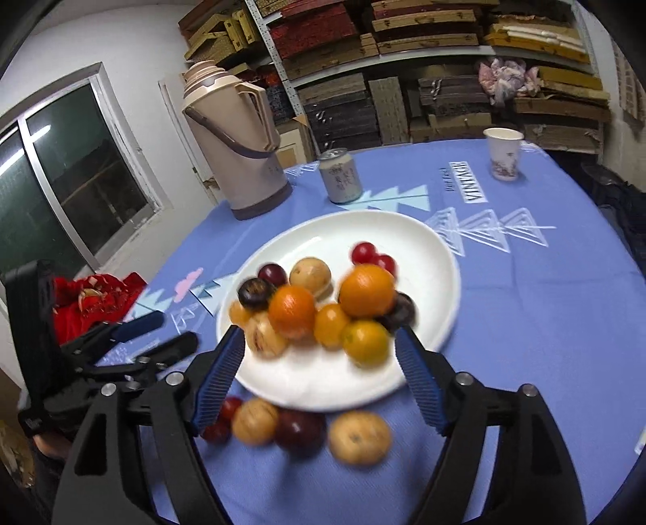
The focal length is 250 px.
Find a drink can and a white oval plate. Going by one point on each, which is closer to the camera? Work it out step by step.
Drink can: at (337, 168), depth ≈ 39.7 cm
White oval plate: at (313, 378), depth ≈ 20.5 cm
Compare the depths: 20.5 < 39.7
Answer: white oval plate
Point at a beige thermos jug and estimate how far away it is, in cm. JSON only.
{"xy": [229, 119], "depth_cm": 41.2}
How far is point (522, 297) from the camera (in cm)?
18.4
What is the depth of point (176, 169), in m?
1.290
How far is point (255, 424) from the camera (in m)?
0.156
